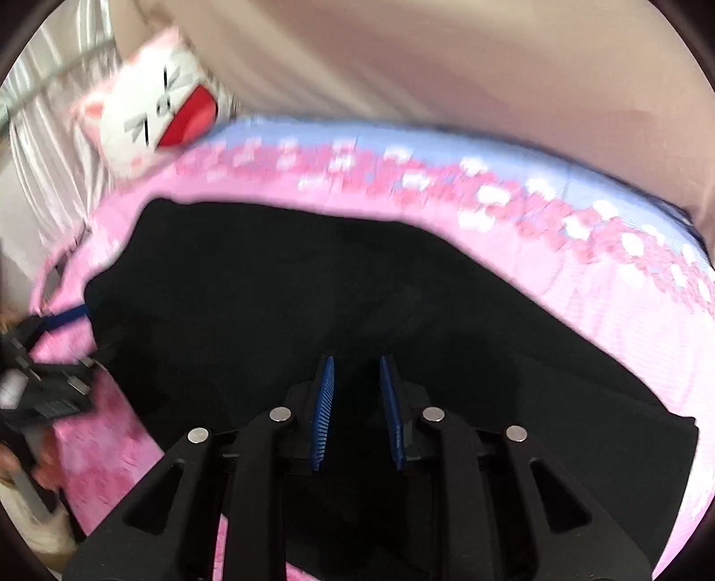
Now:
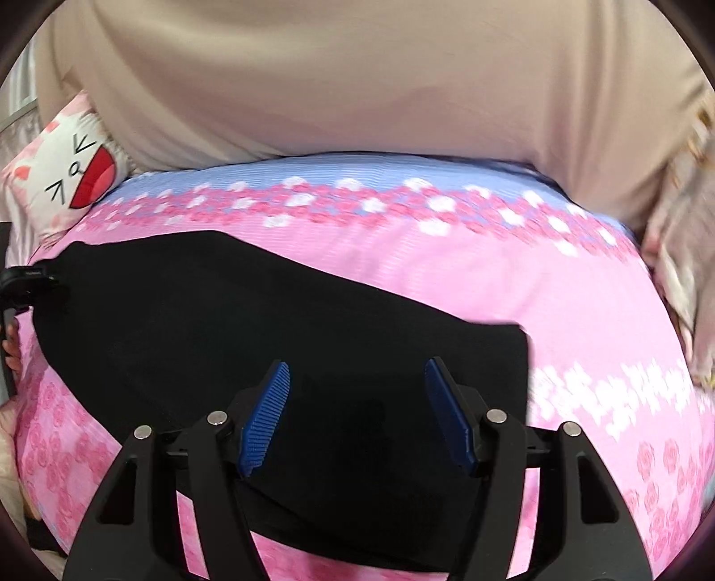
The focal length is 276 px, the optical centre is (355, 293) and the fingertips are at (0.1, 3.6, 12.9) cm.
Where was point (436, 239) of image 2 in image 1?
[636, 291]
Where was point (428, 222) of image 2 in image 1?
[626, 266]
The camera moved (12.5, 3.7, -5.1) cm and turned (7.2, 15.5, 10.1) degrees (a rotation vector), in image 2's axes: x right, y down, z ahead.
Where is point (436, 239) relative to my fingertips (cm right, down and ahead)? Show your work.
Match in image 1: (636, 291)
Lens distortion: too large to triangulate
Depth by eye ≈ 26.8 cm
Right of the camera ≈ 8.2 cm
Down from the camera ≈ -5.5 cm
Offset = (right, down, depth) − fingertips = (8.2, -5.5, 26.8) − (0.1, 3.6, 12.9) = (8.1, -9.1, 13.9) cm
Between the fingers? no
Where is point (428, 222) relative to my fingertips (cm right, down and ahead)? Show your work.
Match in image 1: (626, 266)
Lens distortion: too large to triangulate
Depth by eye ≈ 28.8 cm
Right of the camera ≈ 8.0 cm
Down from the camera ≈ -7.8 cm
Offset = (right, down, depth) − fingertips = (8.0, -7.8, 28.8) − (0.1, 3.6, 12.9) = (7.9, -11.4, 15.9) cm
Between the fingers? no
